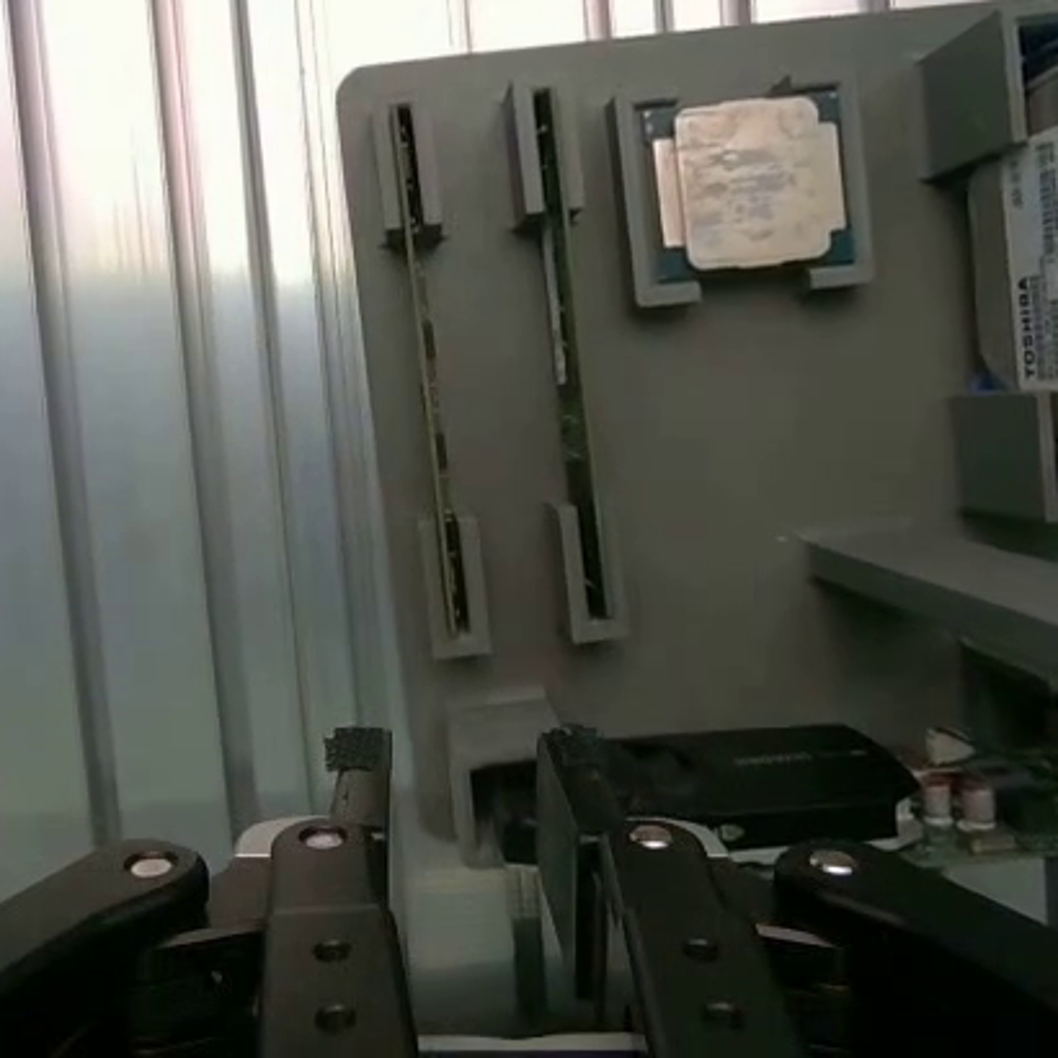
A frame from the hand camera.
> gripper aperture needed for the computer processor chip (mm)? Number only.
43
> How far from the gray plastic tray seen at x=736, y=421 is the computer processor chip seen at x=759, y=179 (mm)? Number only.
65
